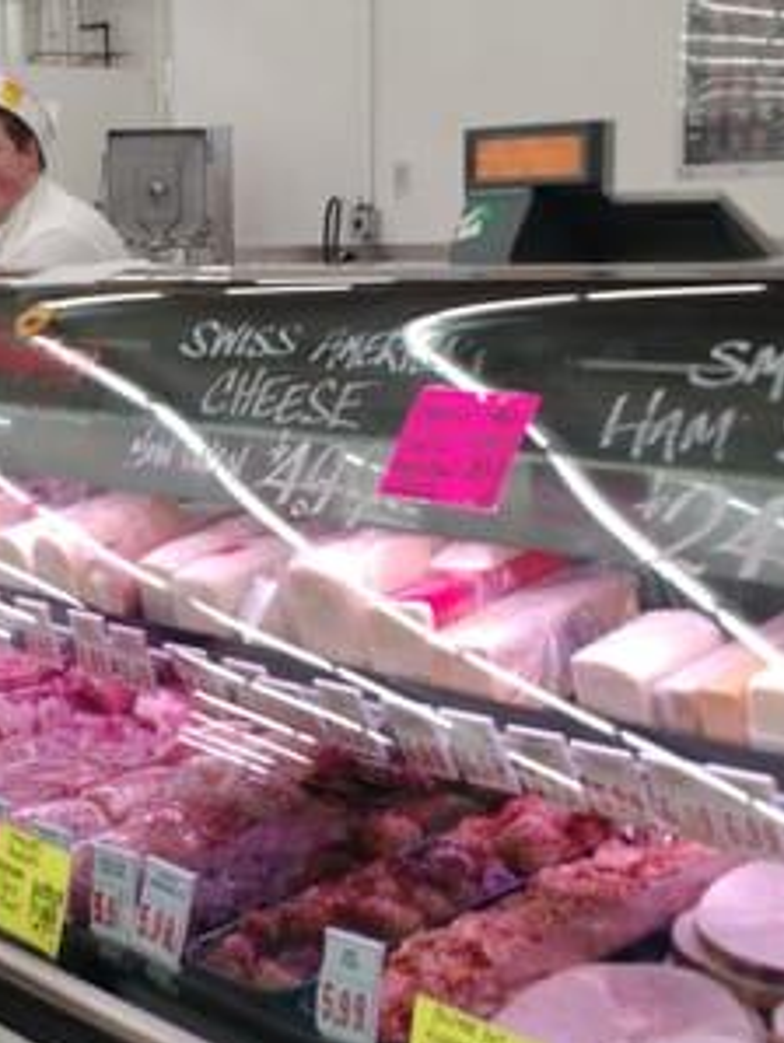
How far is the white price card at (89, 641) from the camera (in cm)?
244.5
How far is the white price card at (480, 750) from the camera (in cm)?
196.9
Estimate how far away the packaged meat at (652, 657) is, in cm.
182.6
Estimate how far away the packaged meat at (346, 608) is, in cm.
212.3
